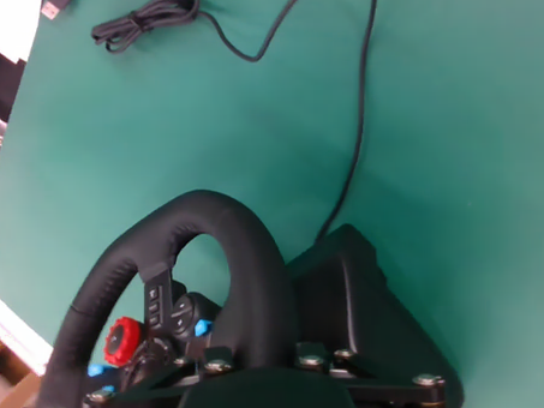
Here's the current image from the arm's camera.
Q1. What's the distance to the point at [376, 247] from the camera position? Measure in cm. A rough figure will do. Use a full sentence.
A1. From the lens, the point at [376, 247] is about 44cm away.

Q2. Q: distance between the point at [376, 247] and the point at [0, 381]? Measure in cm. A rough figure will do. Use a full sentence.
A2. In the real scene, the point at [376, 247] and the point at [0, 381] are separated by 206cm, point to point.

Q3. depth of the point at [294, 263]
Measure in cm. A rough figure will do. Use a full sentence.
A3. The camera is separated from the point at [294, 263] by 42cm.

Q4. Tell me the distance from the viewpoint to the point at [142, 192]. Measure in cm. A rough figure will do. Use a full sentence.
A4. The estimated depth of the point at [142, 192] from the camera is 52cm.

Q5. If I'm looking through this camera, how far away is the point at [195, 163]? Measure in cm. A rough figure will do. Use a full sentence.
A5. Along the camera's viewing axis, the point at [195, 163] is 49cm out.

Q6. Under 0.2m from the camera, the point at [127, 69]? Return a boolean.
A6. false

